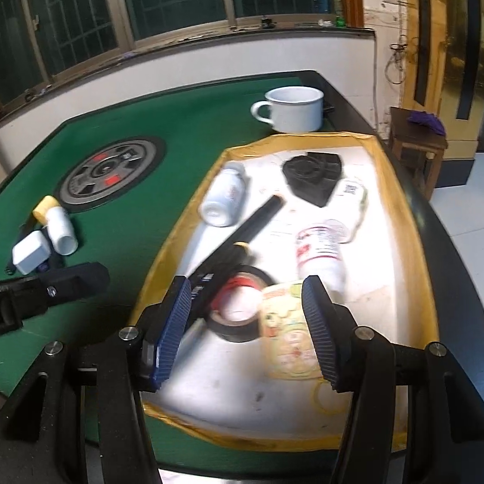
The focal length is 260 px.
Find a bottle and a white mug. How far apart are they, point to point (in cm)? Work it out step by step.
Bottle: at (220, 207), depth ≈ 25.0 cm
White mug: at (295, 106), depth ≈ 34.4 cm
Gap in the image plane ≈ 17.4 cm
Depth gap = 34.4 - 25.0 = 9.4 cm
Distance = sqrt(gap in the image plane^2 + depth gap^2) = sqrt(17.4^2 + 9.4^2) = 19.8 cm
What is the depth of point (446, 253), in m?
0.199
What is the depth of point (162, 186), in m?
0.351
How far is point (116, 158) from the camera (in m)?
0.441
